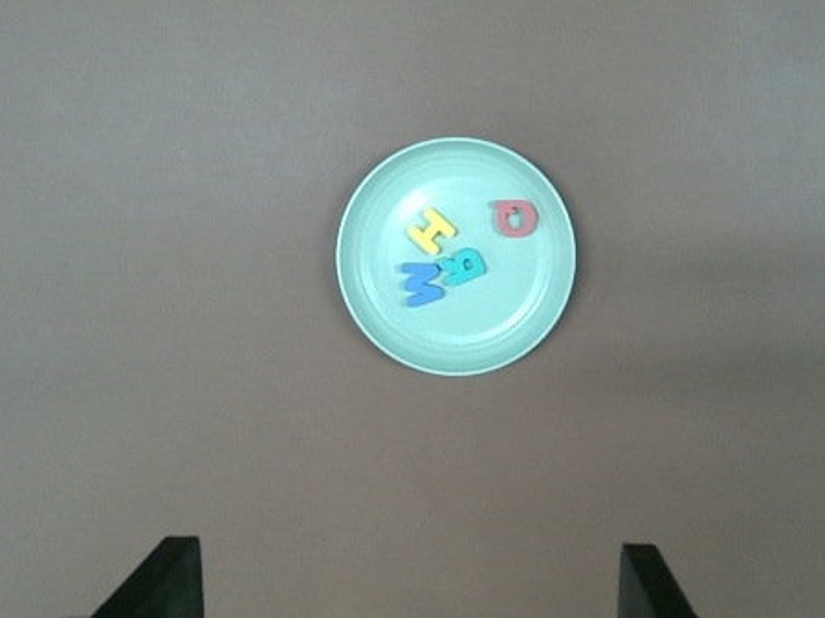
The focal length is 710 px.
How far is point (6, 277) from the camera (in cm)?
62.9
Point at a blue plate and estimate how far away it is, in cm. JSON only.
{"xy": [457, 252], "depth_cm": 61.2}
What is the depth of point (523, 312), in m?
0.62
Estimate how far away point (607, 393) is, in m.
0.64
